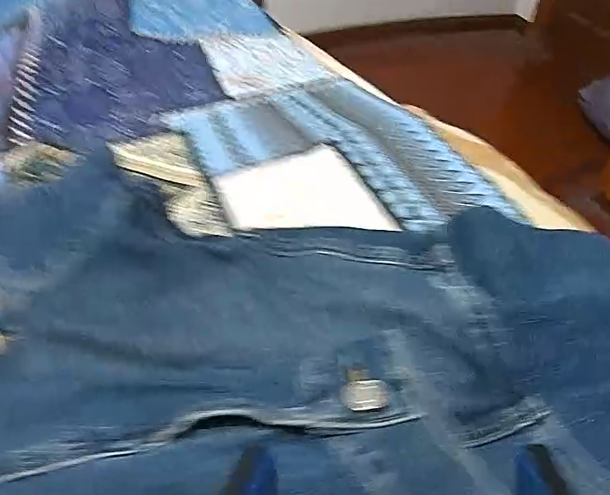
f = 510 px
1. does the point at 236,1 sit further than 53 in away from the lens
Nope.
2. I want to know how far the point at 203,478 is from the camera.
0.179 m.
